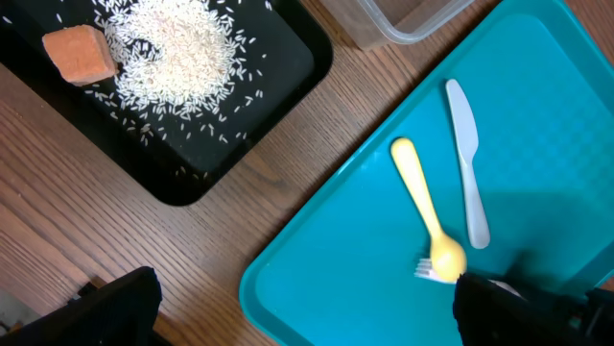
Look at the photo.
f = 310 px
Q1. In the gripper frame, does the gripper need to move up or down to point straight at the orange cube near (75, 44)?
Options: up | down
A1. up

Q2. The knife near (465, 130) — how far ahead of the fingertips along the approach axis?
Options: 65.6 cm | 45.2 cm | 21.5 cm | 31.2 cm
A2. 21.5 cm

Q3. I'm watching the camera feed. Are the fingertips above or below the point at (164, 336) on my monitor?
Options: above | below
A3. above

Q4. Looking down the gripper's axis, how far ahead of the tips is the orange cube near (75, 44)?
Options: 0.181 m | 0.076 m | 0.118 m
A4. 0.181 m

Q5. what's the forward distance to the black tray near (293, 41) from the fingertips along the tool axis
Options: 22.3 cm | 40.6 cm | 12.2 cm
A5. 22.3 cm

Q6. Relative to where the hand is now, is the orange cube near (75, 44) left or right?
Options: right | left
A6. left

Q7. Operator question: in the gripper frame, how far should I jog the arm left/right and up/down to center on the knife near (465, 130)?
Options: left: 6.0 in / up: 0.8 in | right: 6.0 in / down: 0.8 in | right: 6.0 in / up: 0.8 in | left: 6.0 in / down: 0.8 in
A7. right: 6.0 in / down: 0.8 in

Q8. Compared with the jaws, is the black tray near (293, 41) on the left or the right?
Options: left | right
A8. left

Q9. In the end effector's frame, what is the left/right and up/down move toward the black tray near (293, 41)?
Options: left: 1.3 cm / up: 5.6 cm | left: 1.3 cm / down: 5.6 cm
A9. left: 1.3 cm / up: 5.6 cm

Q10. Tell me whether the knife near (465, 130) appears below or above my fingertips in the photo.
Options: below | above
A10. above

